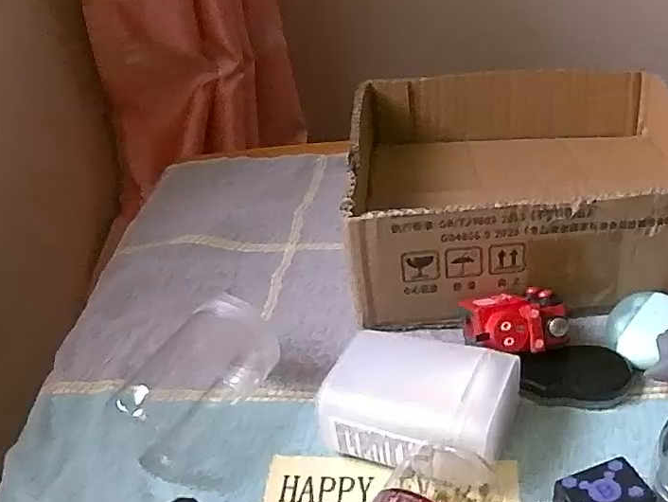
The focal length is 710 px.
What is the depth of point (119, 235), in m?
0.833
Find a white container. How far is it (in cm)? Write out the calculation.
Pixel: (399, 392)
Edges: (322, 386), (510, 420)
Size in the image = √((510 − 322)² + (420 − 386)²) = 191 px
Physical size ≈ 8.8 cm
Depth = focal length × physical size ÷ size in the image = 710 × 8.8 ÷ 191 = 32.7 cm
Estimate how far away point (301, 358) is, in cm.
40.2
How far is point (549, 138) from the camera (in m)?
0.602
